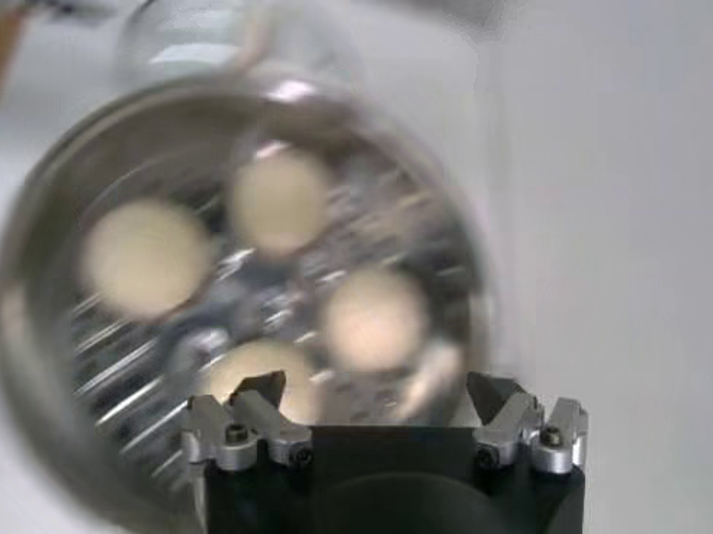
Is the surface at (503, 51) farther from the camera than the surface at (600, 505), or is it the other way around? Tell me briefly.
That would be the surface at (503, 51).
Determine whether the surface at (707, 311) or the surface at (443, 465) is closer to the camera. Tell me briefly.
The surface at (443, 465), by the look of it.
i need the depth for the surface at (424, 22)
In centimeters, please. Tell me briefly.
The depth is 68.5 cm.
Would the surface at (490, 55) be farther from the viewpoint than the surface at (198, 29)? Reply YES or NO.
YES
Estimate, in the real 3D scene, the distance from the surface at (490, 55) to the surface at (707, 311). In centimeters, please. Tell me briefly.
Roughly 46.5 cm.
